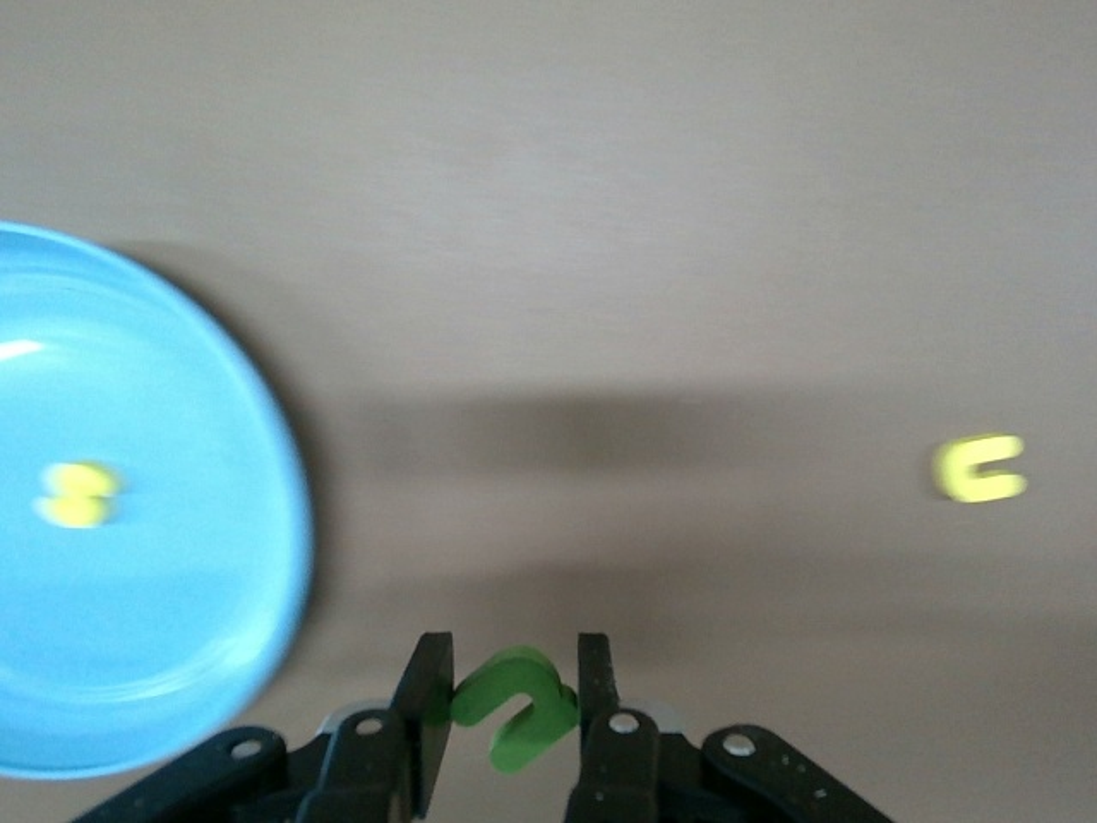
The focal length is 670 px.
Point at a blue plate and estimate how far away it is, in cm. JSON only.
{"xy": [158, 535], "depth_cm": 24.5}
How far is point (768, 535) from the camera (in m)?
0.249
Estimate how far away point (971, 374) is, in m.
0.238
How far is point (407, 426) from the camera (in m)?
0.244
